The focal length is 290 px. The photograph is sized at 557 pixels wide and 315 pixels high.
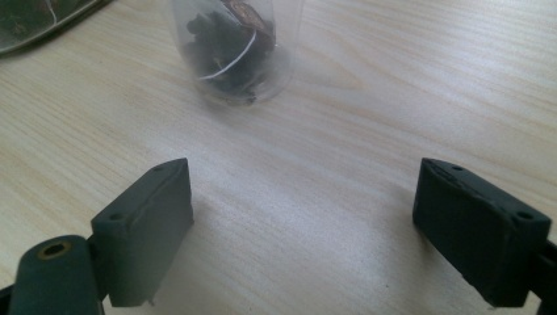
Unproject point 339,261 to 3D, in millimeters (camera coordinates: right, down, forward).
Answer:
(21, 35, 96)

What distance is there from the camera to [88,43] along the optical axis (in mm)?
147

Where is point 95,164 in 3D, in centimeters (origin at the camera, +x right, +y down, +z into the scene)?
(-7.3, 0.3, 11.3)

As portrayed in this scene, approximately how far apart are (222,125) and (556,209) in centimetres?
13.1

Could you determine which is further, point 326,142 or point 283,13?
point 283,13

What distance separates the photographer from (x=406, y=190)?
10.8 centimetres

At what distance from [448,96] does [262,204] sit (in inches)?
3.87

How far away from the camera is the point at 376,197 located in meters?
0.107

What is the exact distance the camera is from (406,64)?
0.139 meters

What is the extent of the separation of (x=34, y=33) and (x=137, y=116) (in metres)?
0.074

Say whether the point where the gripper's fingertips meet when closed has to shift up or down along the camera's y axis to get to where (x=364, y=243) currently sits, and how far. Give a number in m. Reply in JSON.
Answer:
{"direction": "down", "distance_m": 0.023}

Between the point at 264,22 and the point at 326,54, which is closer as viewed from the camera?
the point at 264,22

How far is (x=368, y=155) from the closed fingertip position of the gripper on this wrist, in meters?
0.029

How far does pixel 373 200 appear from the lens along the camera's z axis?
10.6 centimetres

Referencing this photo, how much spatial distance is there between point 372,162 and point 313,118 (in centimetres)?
3.1

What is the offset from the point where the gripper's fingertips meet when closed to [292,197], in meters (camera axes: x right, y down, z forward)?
(-0.004, 0.009, -0.006)

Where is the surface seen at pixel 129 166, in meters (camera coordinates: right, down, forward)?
(-0.059, 0.004, 0.113)

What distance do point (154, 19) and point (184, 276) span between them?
137 millimetres

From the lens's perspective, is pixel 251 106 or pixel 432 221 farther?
pixel 251 106

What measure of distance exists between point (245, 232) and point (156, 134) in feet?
0.187

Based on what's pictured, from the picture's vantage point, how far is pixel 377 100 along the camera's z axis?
0.422 feet

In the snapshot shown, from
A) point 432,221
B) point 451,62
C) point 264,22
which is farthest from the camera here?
point 451,62

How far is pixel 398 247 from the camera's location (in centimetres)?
9.8

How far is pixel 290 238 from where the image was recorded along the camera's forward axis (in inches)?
3.92

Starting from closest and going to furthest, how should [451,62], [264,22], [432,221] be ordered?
[432,221] → [264,22] → [451,62]

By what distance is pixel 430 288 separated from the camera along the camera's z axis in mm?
92

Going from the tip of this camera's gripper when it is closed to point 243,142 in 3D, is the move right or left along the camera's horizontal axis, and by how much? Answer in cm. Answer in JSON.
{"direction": "left", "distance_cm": 2.3}
